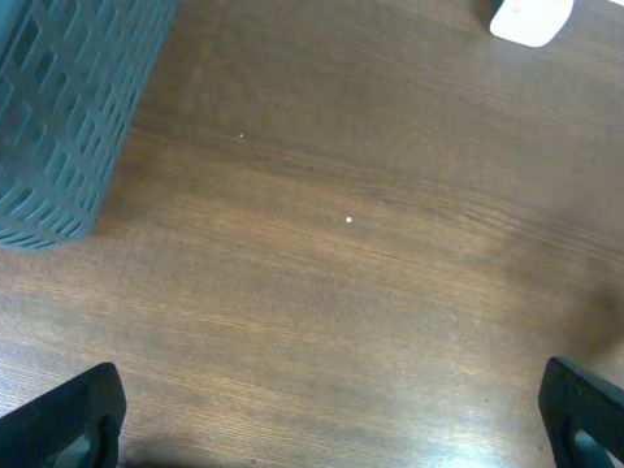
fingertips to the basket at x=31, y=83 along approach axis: 18.1 cm
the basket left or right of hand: left
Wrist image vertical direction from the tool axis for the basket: up
